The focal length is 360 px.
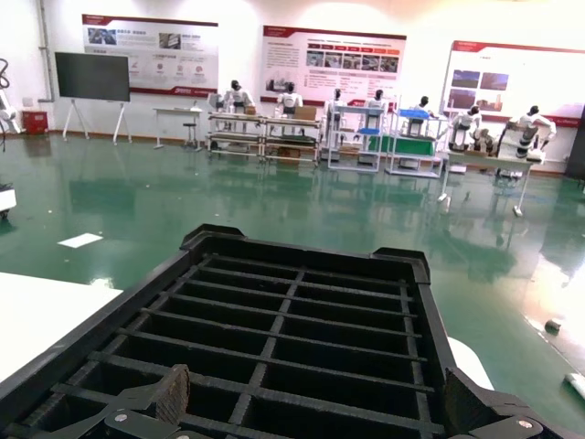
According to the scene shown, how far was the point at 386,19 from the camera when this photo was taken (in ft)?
19.727

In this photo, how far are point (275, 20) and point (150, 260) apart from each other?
5.331 m

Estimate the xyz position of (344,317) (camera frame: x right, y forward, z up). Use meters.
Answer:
(0.059, 0.427, -0.115)

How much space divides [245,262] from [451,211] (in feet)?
14.291

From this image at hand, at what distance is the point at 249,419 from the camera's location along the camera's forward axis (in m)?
0.279

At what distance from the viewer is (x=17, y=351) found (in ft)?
1.600

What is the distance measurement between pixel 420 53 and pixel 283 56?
7.726ft

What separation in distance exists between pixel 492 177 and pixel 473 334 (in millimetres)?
5328

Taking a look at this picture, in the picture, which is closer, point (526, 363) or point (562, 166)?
point (526, 363)

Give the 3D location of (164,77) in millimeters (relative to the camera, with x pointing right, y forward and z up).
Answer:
(-2368, 6464, 2625)

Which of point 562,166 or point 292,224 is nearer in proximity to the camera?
point 292,224

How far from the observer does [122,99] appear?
652.3 cm

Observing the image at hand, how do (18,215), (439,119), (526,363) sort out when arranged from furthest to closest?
(439,119) > (18,215) > (526,363)

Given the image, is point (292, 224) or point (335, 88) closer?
point (292, 224)

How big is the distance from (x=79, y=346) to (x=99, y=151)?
653.6 cm

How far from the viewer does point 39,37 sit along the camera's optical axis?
6260 mm

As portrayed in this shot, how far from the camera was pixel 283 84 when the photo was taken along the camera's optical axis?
6.454 m

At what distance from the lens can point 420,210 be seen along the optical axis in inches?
170.15

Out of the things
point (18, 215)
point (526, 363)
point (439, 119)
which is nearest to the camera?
point (526, 363)

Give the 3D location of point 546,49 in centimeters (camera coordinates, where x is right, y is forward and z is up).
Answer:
(411.5, 578.4, 281.0)

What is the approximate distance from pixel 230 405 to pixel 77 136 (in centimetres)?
792.1

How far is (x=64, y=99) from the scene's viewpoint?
21.752ft

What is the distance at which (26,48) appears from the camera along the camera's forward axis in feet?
20.118
